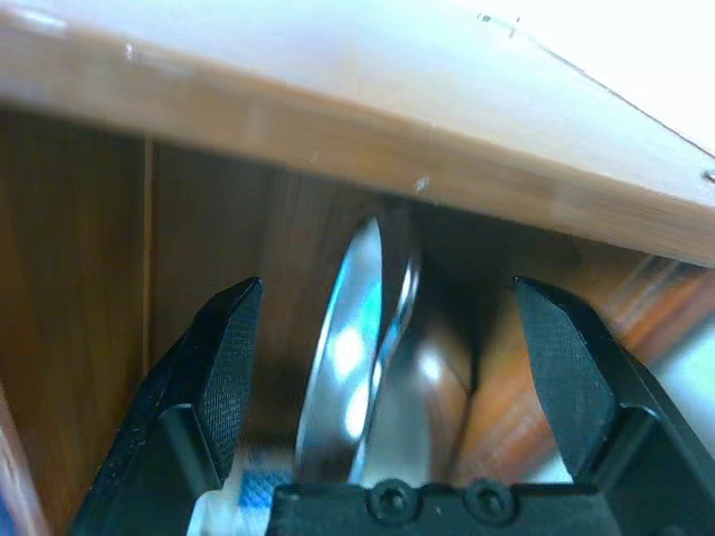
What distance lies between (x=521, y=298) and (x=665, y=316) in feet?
0.10

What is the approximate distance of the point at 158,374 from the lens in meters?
0.07

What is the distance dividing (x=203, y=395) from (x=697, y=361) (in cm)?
9.4

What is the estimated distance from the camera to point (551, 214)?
6.5 cm

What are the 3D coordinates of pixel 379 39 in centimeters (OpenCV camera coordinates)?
(0.6, -4.9, 9.5)

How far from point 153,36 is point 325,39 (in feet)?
0.12

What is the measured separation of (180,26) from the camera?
0.200 feet

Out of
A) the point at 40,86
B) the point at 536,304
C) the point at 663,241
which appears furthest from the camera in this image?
the point at 536,304

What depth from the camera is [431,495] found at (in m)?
0.06

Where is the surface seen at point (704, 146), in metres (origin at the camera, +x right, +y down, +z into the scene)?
(0.083, -0.028, 0.102)

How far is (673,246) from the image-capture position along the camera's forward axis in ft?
0.23

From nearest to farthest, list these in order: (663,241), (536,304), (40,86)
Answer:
(40,86) → (663,241) → (536,304)

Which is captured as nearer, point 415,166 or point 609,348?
point 415,166

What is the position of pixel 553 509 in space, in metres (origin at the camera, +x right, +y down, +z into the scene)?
(0.027, 0.032, 0.058)

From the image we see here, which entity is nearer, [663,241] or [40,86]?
[40,86]

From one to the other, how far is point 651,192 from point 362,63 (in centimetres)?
5.0

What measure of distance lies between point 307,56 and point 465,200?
0.03 meters

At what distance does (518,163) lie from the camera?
2.39 inches

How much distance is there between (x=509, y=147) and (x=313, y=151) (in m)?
0.03

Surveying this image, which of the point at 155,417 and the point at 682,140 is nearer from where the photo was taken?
the point at 155,417

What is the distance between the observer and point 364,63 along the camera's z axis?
0.241 feet

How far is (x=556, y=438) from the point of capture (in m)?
0.09

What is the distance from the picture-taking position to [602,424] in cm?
7.3
